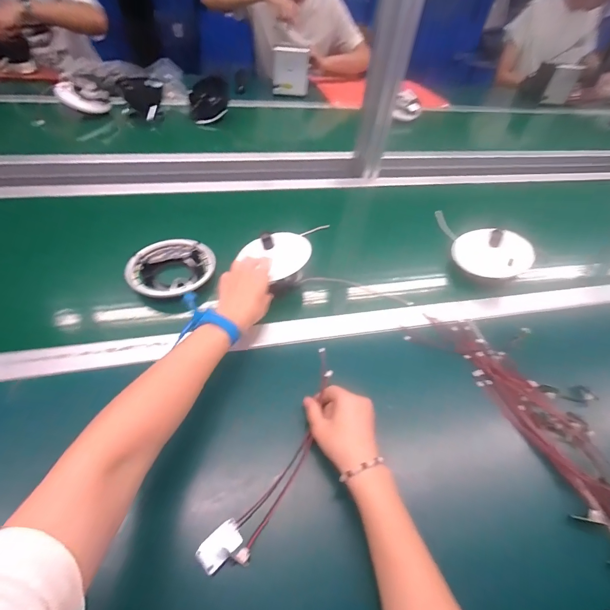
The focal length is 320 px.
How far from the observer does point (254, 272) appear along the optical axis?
45.3 centimetres

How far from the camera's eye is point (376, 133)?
2.450 ft

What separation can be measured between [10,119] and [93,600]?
162.2 centimetres

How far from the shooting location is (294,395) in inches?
17.52

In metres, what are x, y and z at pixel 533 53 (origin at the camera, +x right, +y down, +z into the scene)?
(1.101, -1.212, 1.525)

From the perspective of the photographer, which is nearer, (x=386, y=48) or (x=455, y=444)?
(x=455, y=444)

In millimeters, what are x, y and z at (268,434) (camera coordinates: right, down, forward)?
(-49, 173, 423)

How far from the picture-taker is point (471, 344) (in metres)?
0.48

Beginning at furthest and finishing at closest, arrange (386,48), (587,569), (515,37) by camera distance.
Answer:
(515,37), (386,48), (587,569)

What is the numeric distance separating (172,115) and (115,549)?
1.25m

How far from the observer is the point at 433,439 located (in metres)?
0.47

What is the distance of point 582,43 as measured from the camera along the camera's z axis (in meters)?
1.53

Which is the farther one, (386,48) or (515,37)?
(515,37)

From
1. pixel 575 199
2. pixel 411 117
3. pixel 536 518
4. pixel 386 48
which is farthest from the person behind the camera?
pixel 575 199

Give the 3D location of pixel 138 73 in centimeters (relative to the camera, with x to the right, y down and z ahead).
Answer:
(-55.5, -77.3, 105.6)

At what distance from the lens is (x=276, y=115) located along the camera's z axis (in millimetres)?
1351

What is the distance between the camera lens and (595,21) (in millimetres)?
1468

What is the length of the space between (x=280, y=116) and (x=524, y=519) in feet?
4.93

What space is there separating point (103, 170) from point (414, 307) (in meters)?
0.83

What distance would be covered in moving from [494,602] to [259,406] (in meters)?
0.36

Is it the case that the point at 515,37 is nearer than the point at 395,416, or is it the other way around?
the point at 395,416

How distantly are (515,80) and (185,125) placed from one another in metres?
1.62

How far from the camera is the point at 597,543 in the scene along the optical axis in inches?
13.22
